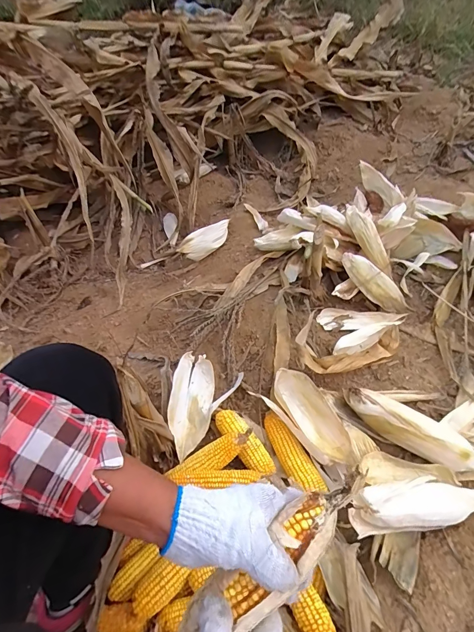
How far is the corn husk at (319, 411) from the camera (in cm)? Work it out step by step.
Edges: (278, 370), (354, 465)
Physical span ≈ 25.5 cm
Span in the image = √((354 - 278)² + (465 - 370)²) = 122 px
Focal length ≈ 340 px
Distance from the camera = focal length · physical span / span in the image = 340 · 25.5 / 122 = 71.1 cm
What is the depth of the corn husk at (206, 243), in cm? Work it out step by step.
Edges: (180, 253), (229, 220)
Physical span ≈ 19.0 cm
Span in the image = √((229 - 180)² + (253 - 220)²) = 59 px
Distance from the camera = focal length · physical span / span in the image = 340 · 19.0 / 59 = 109.5 cm
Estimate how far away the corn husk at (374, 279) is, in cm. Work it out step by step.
Edges: (342, 256), (406, 312)
Physical span ≈ 22.7 cm
Span in the image = √((406 - 342)² + (312 - 256)²) = 85 px
Distance from the camera = focal length · physical span / span in the image = 340 · 22.7 / 85 = 90.8 cm
